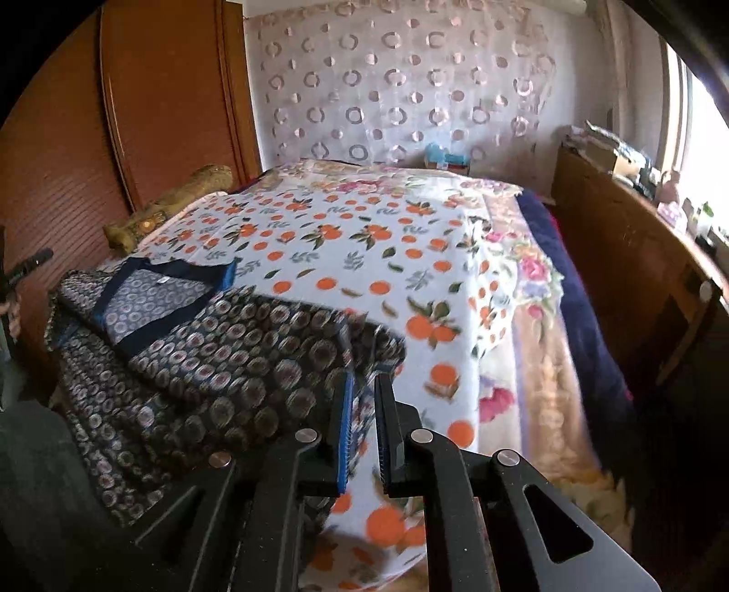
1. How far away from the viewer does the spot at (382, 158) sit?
The depth is 75.0 inches.
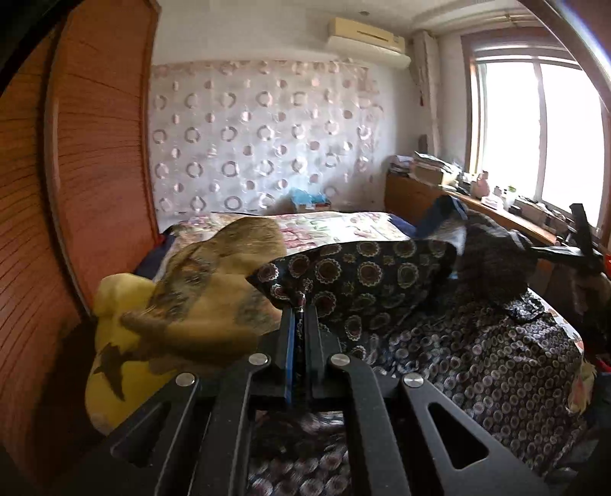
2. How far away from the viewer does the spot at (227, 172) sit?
The depth is 72.9 inches.
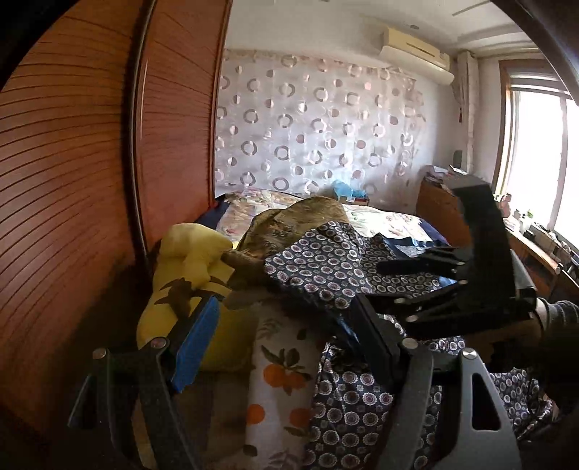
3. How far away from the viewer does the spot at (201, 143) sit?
The depth is 38.1 inches.
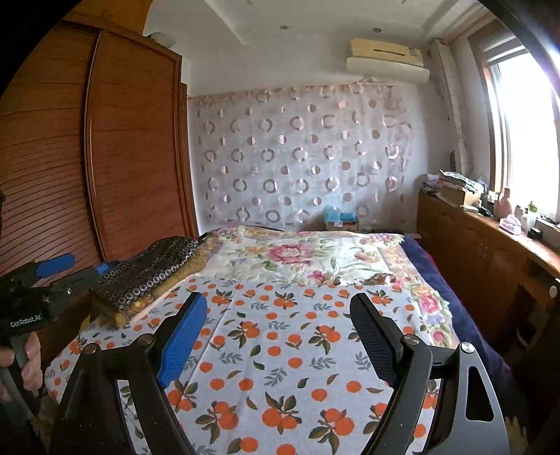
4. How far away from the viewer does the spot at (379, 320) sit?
The depth is 3.4 inches.
